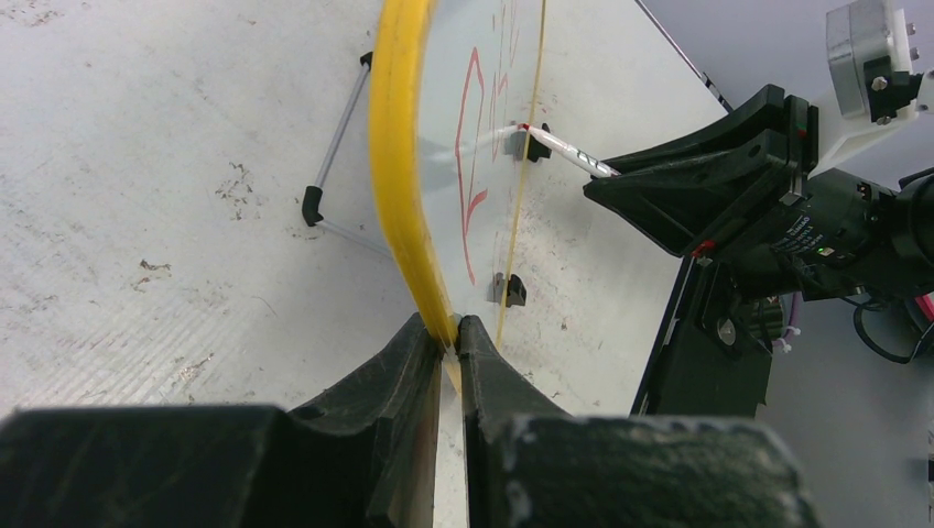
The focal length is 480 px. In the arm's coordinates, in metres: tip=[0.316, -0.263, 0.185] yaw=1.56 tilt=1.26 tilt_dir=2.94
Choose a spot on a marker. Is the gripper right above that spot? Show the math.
Marker: pixel (568, 151)
Where the gripper would land: (316, 373)
Error right in the picture ≈ 0.138 m
Error up in the picture ≈ 0.156 m
Picture right, in the arm's axes = (cos(yaw), sin(yaw)) = (cos(1.56), sin(1.56)) = (0.011, 1.000)
Picture up, in the arm's axes = (-sin(yaw), cos(yaw)) = (-1.000, 0.011)
Move = error right × picture right + error up × picture up = 0.138 × (0.011, 1.000) + 0.156 × (-1.000, 0.011) = (-0.154, 0.140) m
Goal = tip + move = (0.316, -0.263) + (-0.154, 0.140) = (0.162, -0.123) m
Distance to move = √((-0.154)² + 0.140²) = 0.208 m
Lined up (within 0.02 m)? 0.208 ≥ 0.02, so no
